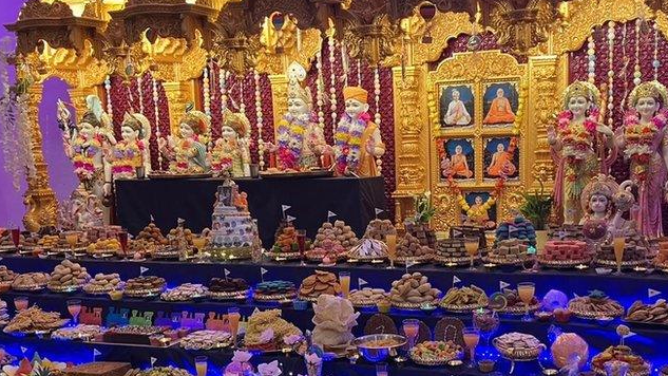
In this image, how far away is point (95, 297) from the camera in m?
5.59

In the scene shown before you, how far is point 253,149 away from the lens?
369 inches

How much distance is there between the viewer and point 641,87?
5.86 meters

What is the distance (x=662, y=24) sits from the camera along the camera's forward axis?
6072mm

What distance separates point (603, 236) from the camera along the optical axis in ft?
15.7

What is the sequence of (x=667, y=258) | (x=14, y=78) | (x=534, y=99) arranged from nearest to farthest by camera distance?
1. (x=667, y=258)
2. (x=534, y=99)
3. (x=14, y=78)

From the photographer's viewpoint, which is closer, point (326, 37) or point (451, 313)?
point (451, 313)

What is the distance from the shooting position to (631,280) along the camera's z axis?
414 cm

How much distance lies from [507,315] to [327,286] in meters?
1.19

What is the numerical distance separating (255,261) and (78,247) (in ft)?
6.18

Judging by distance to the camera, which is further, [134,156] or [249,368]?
[134,156]

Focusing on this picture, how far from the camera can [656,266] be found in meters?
4.23

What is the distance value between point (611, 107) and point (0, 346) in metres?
5.74

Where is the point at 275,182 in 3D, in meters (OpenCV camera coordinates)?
(-0.54, -0.05, 7.07)

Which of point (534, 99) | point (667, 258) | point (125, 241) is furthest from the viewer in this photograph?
point (534, 99)

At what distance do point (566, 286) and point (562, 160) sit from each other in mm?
2508

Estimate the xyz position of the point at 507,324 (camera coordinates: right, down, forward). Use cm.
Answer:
(99, 78, 417)

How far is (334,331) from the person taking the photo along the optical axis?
168 inches

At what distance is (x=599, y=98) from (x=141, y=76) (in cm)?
610

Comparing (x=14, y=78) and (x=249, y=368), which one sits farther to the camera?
(x=14, y=78)

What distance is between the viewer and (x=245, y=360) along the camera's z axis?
4.24 m

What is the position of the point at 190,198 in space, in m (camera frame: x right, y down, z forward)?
(-1.45, 0.10, 7.69)

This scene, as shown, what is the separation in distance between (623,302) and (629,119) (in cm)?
222
